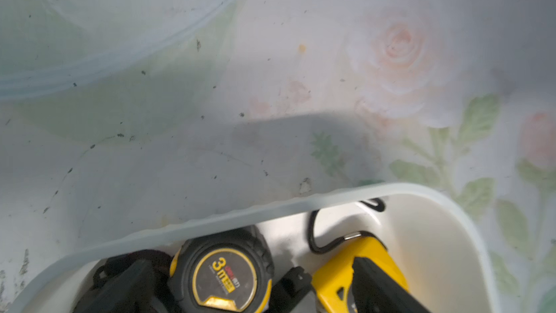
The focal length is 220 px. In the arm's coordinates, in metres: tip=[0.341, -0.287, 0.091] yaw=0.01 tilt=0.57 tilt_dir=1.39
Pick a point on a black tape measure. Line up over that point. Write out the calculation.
Black tape measure: pixel (221, 270)
Spot straight below the gripper: (243, 231)
Offset right in the picture: about -0.013 m
Offset up in the picture: about -0.020 m
Picture right, in the arm's axes = (cos(yaw), sin(yaw)) = (cos(0.01), sin(0.01)) = (1.000, 0.010)
Picture up, in the arm's axes = (-sin(yaw), cos(yaw)) = (-0.010, 1.000)
Move = offset right * picture right + offset up * picture up = -0.013 * (1.000, 0.010) + (-0.020) * (-0.010, 1.000) = (-0.013, -0.020) m
Target = tip + move = (0.341, -0.287) + (-0.013, -0.020) = (0.328, -0.307) m
Distance to move = sqrt((-0.013)^2 + (-0.020)^2) = 0.024 m
Already lined up (within 0.02 m)? 0.024 >= 0.02, so no
